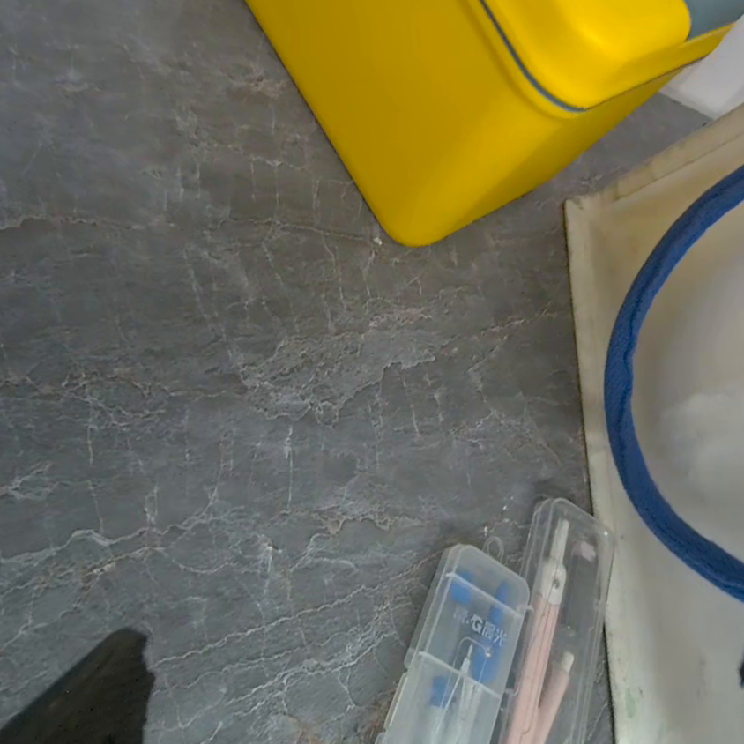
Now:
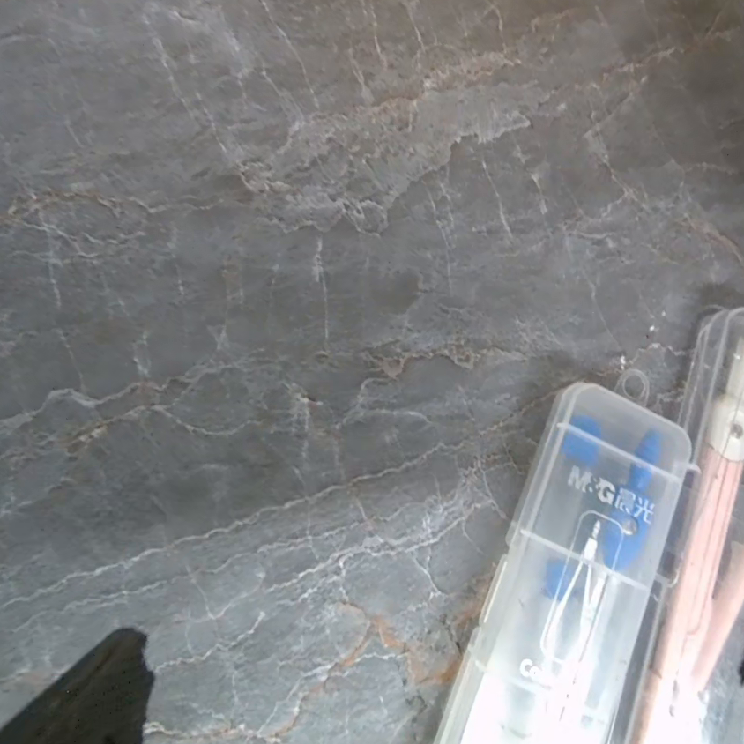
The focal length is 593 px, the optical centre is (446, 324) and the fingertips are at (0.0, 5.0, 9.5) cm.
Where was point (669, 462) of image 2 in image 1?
[515, 603]
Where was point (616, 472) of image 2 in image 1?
[482, 611]
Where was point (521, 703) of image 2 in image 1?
out of view
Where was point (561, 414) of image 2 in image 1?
[449, 566]
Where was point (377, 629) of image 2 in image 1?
[307, 736]
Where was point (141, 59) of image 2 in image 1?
[177, 282]
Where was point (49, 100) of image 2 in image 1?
[105, 303]
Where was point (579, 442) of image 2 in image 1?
[460, 587]
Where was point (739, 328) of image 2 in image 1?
[558, 511]
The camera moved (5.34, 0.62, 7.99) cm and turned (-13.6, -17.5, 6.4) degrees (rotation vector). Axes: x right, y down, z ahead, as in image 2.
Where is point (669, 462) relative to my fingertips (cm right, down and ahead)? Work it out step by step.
Match in image 1: (515, 603)
Lens distortion: small
With the camera's turn undone = (515, 603) rotated by (13.6, 17.5, -6.4) degrees = (723, 443)
Shift in x = 723 − 669 = 54 px
Pixels from centre = 723 − 446 = 277 px
Depth = (focal length × move right − pixels from centre × move ahead) / shift = (593 × 5.34 − 277 × 7.99) / 54 = (3166.62 − 2213.23) / 54 = 953.39 / 54 = 17.7 cm
Right of the camera ≈ 6.7 cm
Down from the camera ≈ 3.9 cm
Offset = (right, down, depth) − fingertips = (6.7, 3.9, 17.7) − (0.0, 5.0, 9.5) = (6.7, -1.1, 8.2) cm
Between the fingers? no
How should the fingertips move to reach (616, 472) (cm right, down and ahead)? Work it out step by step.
Match in image 1: (482, 611)
Lens distortion: small
With the camera's turn undone = (482, 611) rotated by (13.6, 17.5, -6.4) degrees = (687, 450)
Shift in x = 687 − 616 = 71 px
Pixels from centre = 687 − 446 = 241 px
Depth = (focal length × move right − pixels from centre × move ahead) / shift = (593 × 5.34 − 241 × 7.99) / 71 = (3166.62 − 1925.59) / 71 = 1241.03 / 71 = 17.5 cm
Right of the camera ≈ 5.0 cm
Down from the camera ≈ 4.1 cm
Offset = (right, down, depth) − fingertips = (5.0, 4.1, 17.5) − (0.0, 5.0, 9.5) = (5.0, -0.9, 8.0) cm
Between the fingers? no
